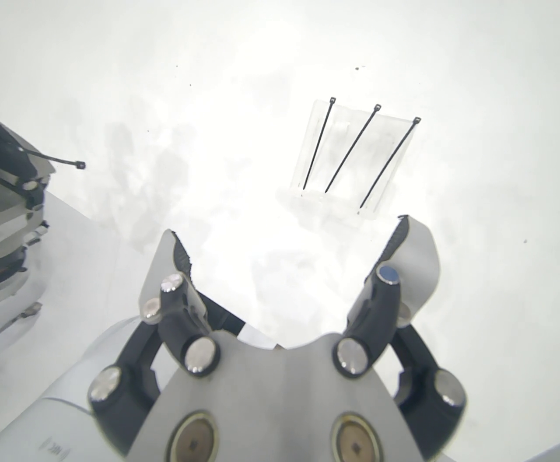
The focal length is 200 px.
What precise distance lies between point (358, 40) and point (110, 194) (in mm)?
405

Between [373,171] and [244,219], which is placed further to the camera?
[244,219]

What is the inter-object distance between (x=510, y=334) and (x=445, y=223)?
15.3cm

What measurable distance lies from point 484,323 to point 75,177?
24.67 inches

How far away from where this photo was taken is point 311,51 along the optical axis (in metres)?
0.202

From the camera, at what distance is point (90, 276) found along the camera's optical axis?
1.403 metres

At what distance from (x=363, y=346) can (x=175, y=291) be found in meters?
0.071

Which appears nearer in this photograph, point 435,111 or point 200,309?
point 200,309

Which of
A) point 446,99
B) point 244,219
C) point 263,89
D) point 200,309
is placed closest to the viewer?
point 200,309

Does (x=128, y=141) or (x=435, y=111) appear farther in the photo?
(x=128, y=141)

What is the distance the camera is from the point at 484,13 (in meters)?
0.162

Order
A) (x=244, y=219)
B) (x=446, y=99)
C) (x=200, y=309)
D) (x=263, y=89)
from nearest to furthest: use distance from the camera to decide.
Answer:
1. (x=200, y=309)
2. (x=446, y=99)
3. (x=263, y=89)
4. (x=244, y=219)

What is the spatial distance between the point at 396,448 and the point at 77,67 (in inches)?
18.87

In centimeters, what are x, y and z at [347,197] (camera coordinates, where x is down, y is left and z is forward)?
(-2.4, -6.7, 23.0)

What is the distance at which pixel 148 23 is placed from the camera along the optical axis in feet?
0.769

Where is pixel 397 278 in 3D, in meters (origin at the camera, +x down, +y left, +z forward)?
(0.024, -0.043, 0.078)

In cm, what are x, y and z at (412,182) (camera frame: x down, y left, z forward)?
(-3.9, -13.2, 21.1)

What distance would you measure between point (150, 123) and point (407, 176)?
338 millimetres

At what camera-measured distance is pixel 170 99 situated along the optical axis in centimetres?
25.4

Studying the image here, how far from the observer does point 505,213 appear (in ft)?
0.643

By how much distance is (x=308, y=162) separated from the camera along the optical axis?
23.2cm

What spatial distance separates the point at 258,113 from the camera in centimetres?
23.1

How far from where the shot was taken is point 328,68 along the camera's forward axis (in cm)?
20.2
